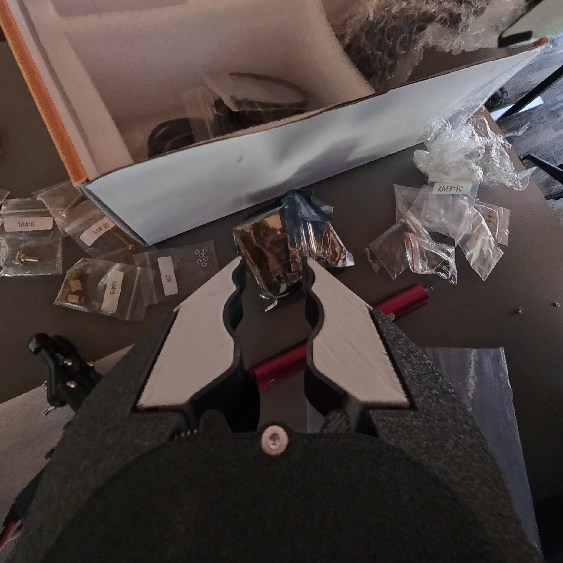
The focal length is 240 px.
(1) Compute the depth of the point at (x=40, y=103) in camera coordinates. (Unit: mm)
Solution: 111 millimetres
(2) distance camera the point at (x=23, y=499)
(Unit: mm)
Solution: 115 millimetres
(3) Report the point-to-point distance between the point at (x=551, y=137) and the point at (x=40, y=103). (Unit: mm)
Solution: 2930 millimetres
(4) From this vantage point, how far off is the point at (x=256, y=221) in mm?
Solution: 187 millimetres
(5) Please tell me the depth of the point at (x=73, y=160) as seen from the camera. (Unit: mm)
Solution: 109 millimetres
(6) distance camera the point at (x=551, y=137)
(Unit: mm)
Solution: 1856 millimetres
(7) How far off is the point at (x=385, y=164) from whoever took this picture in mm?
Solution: 245 millimetres
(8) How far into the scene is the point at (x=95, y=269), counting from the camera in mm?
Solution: 180 millimetres
